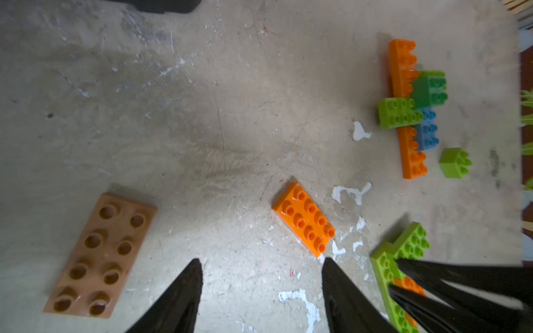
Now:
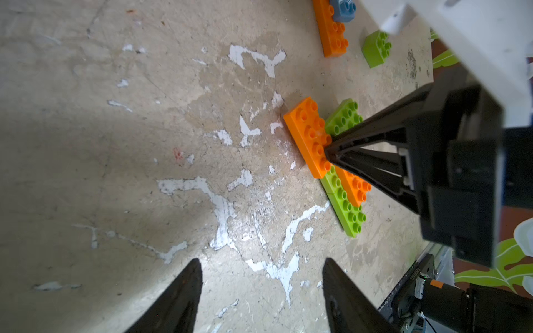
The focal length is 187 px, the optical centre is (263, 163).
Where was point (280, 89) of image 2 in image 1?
[364, 213]
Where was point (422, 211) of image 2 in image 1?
moved
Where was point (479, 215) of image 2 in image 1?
moved
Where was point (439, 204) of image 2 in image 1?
out of view
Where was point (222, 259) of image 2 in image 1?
out of view
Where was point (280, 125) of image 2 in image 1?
[360, 243]
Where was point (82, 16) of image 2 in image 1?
[259, 190]
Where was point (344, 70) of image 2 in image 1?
[419, 186]
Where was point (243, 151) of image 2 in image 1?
hidden
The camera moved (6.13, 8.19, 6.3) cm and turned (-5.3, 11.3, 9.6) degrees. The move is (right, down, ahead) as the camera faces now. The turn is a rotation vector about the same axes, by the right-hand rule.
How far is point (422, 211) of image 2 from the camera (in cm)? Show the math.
Same point in image 1: it moved, so can't triangulate
Depth ~ 10.7 cm
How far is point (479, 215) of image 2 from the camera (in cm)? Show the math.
Same point in image 1: it moved, so can't triangulate
Depth ~ 7.7 cm
